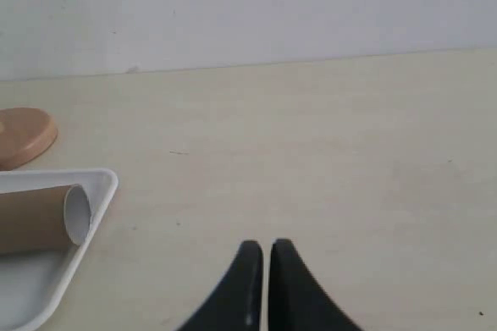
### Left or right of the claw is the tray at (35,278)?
Left

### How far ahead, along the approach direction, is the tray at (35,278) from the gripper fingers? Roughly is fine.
7 inches

